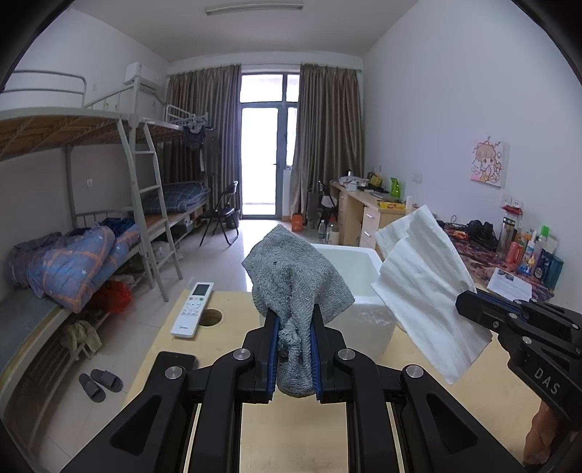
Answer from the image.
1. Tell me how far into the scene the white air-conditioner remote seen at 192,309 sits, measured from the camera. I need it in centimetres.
Roughly 42.3 centimeters
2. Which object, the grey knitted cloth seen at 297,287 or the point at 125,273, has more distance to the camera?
The point at 125,273
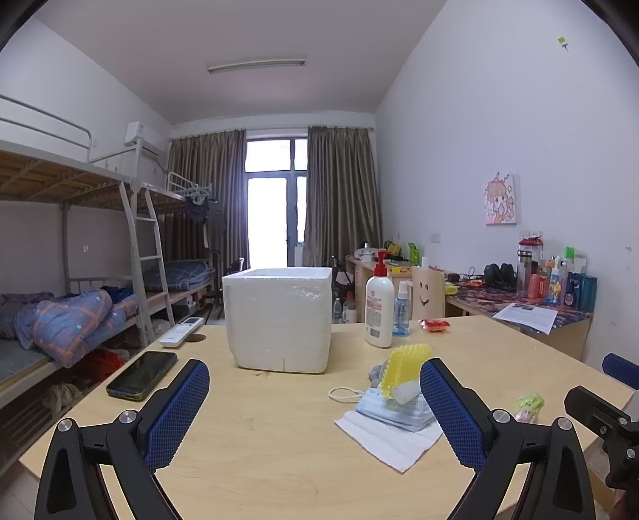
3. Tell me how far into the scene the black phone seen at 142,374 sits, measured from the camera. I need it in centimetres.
Roughly 32.9 centimeters
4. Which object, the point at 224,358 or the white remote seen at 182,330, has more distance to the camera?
The white remote seen at 182,330
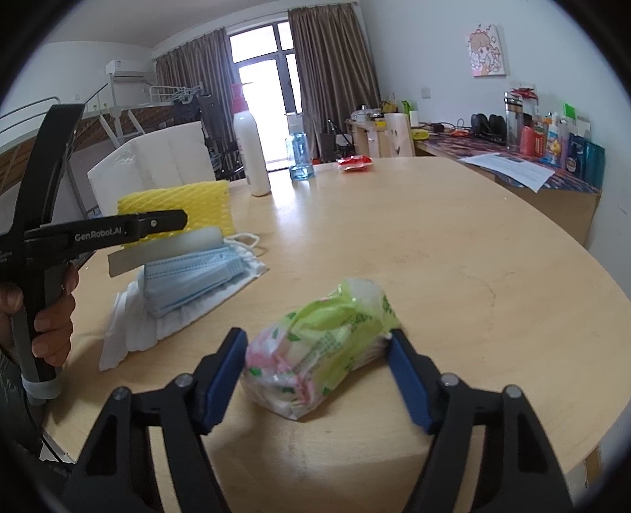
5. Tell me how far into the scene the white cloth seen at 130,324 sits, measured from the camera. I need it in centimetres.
Roughly 16.5 centimeters
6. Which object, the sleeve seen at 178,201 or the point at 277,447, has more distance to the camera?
The sleeve seen at 178,201
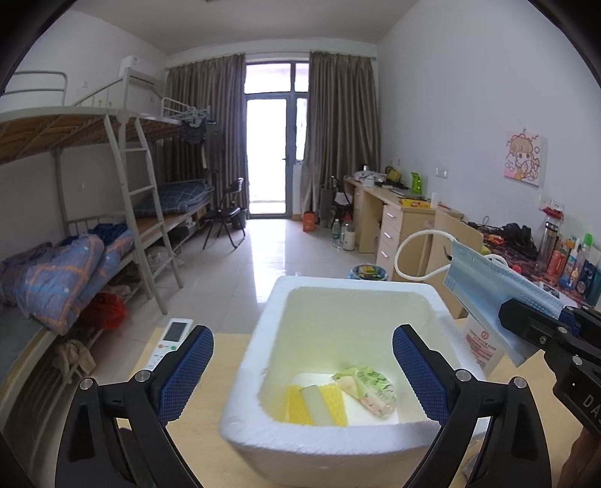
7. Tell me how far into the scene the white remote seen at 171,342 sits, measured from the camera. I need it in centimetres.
Roughly 31.8 centimeters
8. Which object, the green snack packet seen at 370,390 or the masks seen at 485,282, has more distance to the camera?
The green snack packet
